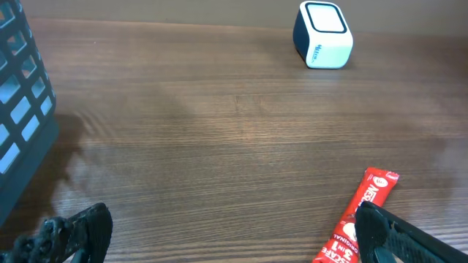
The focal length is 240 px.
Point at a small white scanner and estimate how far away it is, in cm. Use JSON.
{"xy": [322, 36], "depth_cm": 43.0}
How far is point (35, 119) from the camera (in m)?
0.229
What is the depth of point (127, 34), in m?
0.490
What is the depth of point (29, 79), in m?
0.218
